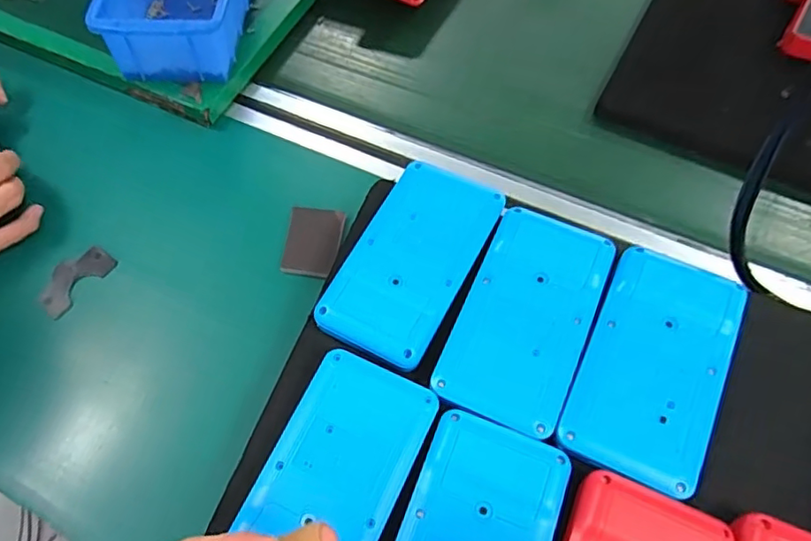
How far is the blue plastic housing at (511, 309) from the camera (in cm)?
28.4
